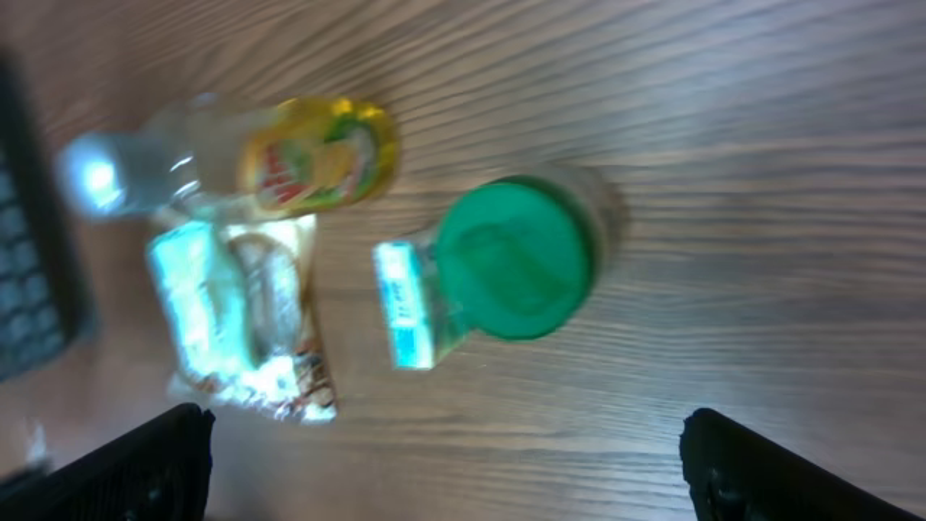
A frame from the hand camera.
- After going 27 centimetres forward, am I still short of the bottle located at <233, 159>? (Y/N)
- N
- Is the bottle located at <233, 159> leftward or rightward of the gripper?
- Compared with the jaws, the bottle located at <233, 159> is off to the left.
